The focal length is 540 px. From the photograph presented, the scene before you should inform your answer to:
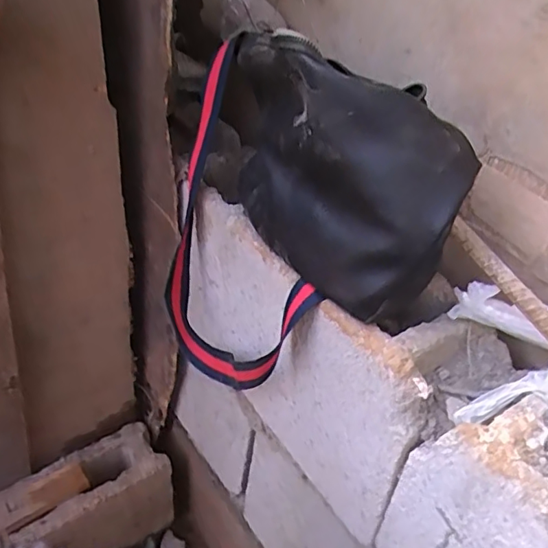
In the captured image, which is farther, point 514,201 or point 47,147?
point 47,147

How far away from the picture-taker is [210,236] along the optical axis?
20.93 inches

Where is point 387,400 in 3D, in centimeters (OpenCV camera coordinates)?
(7.9, 8.9, 37.7)

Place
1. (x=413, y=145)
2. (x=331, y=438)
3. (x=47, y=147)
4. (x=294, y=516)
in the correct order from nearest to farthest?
(x=413, y=145) < (x=331, y=438) < (x=47, y=147) < (x=294, y=516)

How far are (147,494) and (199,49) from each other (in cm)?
63.0

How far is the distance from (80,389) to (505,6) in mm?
662

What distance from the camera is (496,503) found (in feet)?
1.061

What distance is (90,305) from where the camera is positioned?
66.8cm

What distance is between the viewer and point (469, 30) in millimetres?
384

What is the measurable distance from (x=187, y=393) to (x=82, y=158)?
0.367 metres

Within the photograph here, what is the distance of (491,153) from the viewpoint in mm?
404

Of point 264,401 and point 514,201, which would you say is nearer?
point 514,201

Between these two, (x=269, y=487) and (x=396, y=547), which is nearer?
(x=396, y=547)

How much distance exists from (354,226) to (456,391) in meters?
0.143

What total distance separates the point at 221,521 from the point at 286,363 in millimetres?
479

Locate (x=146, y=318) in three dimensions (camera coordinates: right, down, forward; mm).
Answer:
(-168, 58, 710)

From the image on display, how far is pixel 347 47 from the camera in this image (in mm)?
506

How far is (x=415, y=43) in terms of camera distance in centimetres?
43.4

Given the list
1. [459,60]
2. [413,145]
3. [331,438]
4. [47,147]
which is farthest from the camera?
[47,147]

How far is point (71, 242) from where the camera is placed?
609 mm

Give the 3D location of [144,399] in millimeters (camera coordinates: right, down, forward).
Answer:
(-203, 196, 845)

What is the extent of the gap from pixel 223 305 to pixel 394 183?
10.35 inches

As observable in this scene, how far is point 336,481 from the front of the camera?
1.540 ft
